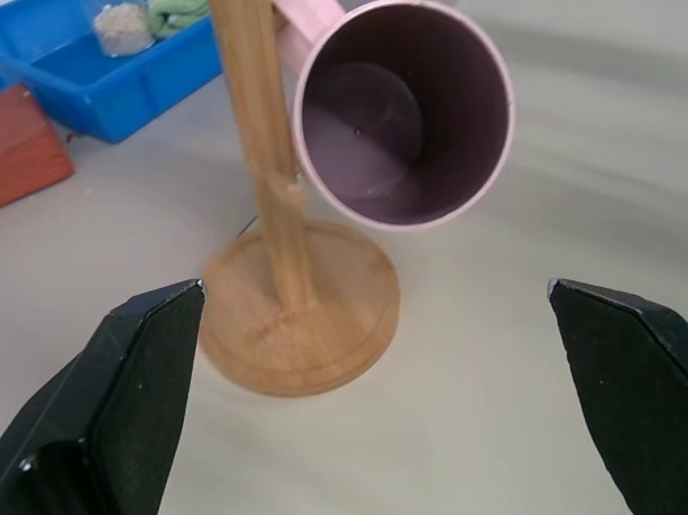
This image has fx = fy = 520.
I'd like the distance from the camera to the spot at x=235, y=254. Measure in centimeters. 31.3 centimeters.
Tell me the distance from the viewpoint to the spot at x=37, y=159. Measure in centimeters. 39.6 centimeters.
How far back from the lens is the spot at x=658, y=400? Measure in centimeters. 7.2 centimeters.
